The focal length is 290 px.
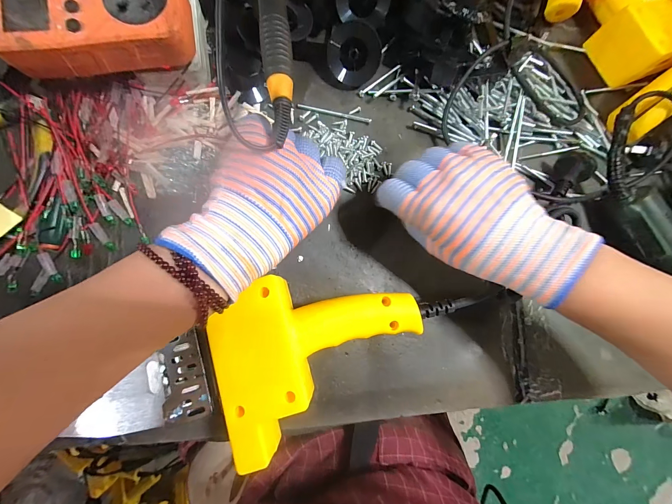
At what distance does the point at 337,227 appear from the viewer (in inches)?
10.77

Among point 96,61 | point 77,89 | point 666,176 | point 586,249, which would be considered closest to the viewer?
point 586,249

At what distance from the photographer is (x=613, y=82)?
304 millimetres

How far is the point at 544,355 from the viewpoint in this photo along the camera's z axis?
0.29 m

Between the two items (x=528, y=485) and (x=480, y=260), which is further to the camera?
(x=528, y=485)

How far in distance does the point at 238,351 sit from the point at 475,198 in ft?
0.64

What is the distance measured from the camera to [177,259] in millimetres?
160

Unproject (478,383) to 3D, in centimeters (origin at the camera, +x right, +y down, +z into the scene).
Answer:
(13.4, 12.4, 27.3)

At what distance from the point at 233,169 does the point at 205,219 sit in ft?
0.12

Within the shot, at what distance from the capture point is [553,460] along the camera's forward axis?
109.2 centimetres

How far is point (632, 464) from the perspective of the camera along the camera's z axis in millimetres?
1111

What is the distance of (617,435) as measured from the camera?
1.12 metres

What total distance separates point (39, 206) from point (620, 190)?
1.697 feet

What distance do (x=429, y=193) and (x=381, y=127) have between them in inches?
4.87

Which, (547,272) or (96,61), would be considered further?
(96,61)

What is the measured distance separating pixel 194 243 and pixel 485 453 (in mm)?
1318

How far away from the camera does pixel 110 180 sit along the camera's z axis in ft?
0.81

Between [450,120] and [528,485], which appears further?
[528,485]

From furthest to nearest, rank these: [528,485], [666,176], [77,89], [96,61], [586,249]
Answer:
[528,485]
[666,176]
[77,89]
[96,61]
[586,249]

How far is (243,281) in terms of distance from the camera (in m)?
0.18

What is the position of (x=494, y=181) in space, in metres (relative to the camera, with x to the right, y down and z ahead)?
(0.106, -0.047, 0.194)

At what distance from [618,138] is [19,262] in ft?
1.78

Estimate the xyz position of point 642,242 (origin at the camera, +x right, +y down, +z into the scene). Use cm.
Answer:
(29.8, -0.9, 28.1)
